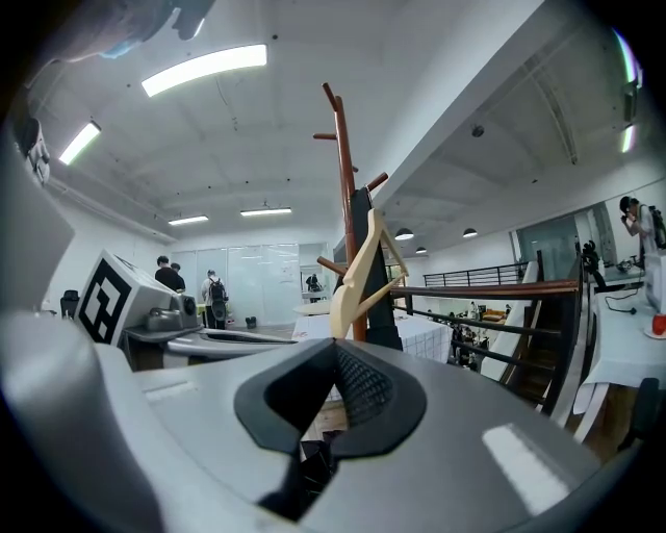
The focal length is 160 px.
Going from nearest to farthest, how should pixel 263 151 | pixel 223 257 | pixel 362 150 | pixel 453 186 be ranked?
1. pixel 362 150
2. pixel 263 151
3. pixel 453 186
4. pixel 223 257

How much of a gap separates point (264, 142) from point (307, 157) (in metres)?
0.914

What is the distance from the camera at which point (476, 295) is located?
743 mm

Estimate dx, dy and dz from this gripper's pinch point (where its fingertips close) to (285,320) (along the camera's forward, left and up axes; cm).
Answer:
(412.8, 142.6, -157.2)

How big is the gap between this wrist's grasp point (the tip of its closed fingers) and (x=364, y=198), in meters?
0.288

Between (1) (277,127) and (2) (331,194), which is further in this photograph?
(2) (331,194)

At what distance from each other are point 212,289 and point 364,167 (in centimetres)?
384.0

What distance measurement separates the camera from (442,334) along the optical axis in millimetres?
852

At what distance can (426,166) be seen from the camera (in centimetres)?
285.8

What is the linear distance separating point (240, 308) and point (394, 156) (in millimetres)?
4872

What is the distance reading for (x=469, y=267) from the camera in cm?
480.9

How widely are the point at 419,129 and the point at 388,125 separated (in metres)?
0.562

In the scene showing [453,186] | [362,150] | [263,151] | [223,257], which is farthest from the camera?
[223,257]

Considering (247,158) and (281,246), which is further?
(281,246)

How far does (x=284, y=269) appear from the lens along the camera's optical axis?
448.6 cm

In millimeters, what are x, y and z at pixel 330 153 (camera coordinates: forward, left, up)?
(2821, 107, 2252)

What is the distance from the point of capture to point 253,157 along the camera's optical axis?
2.655 m

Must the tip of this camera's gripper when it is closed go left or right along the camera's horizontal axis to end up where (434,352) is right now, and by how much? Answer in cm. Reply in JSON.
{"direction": "right", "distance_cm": 64.1}

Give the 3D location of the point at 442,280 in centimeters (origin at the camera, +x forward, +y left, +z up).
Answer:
(598.5, -462.9, -73.7)

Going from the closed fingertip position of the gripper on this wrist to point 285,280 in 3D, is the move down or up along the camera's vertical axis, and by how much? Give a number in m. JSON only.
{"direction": "down", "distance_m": 0.446}

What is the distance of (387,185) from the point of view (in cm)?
164.6

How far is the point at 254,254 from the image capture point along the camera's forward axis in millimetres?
4337

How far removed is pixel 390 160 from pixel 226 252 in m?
4.801

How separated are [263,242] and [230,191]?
172.5cm

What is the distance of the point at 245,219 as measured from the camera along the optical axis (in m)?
4.399

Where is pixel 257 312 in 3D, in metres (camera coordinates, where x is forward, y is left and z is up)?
(4.093, 2.228, -1.409)
